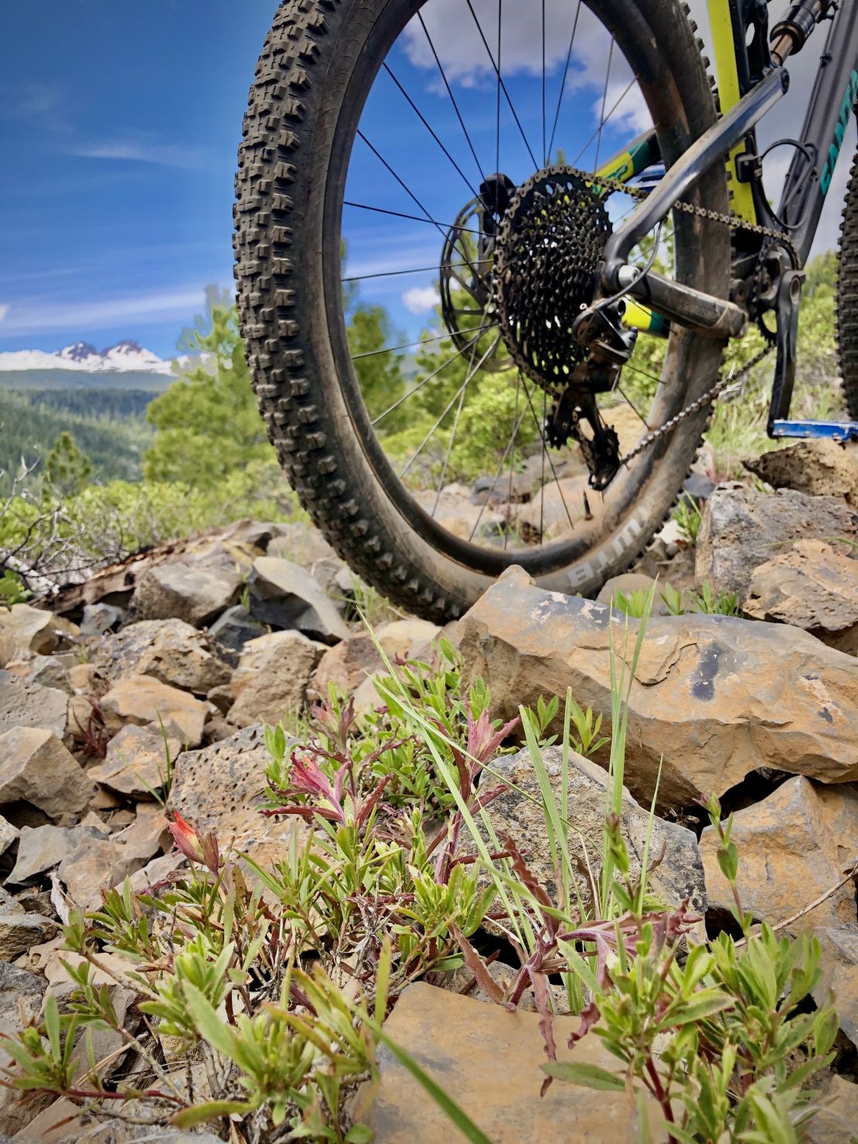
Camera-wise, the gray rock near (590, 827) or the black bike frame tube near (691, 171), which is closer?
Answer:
the gray rock
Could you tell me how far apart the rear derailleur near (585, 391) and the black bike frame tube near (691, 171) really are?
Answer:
approximately 19.6 centimetres
